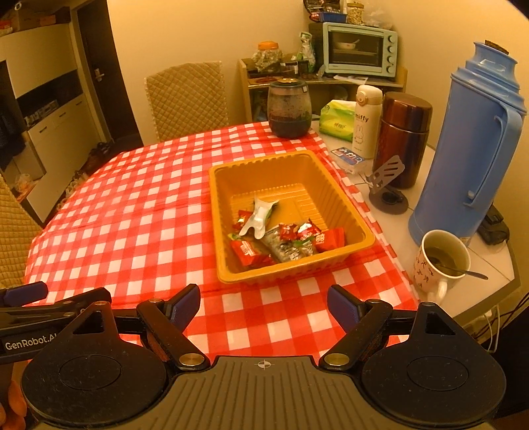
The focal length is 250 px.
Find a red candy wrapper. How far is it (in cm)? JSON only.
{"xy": [333, 239], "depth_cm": 36.3}
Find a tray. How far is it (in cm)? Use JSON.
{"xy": [296, 179], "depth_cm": 51.3}
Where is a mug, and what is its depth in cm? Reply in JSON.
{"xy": [441, 245], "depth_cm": 31.7}
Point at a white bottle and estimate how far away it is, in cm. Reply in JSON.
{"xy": [368, 111], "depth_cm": 49.1}
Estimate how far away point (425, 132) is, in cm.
39.5
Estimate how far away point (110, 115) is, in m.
2.59
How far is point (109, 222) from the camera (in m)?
0.49
